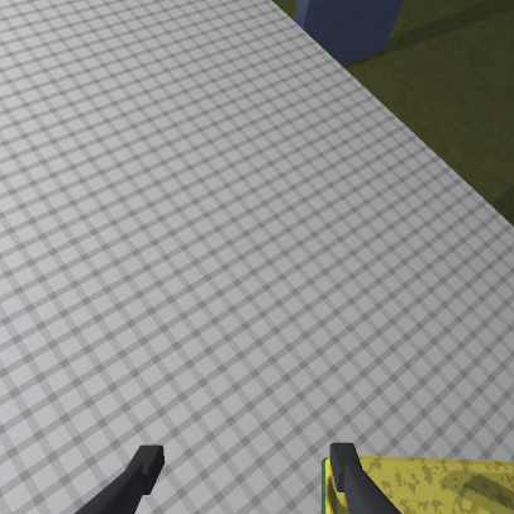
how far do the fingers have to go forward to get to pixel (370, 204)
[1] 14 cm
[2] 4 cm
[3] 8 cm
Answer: 1
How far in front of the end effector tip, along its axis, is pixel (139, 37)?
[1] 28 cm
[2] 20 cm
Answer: 2
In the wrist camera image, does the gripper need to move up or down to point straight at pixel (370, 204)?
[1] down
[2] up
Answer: 2
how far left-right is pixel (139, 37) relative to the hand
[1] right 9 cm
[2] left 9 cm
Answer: 2
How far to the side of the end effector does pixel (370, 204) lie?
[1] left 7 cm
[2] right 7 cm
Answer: 2
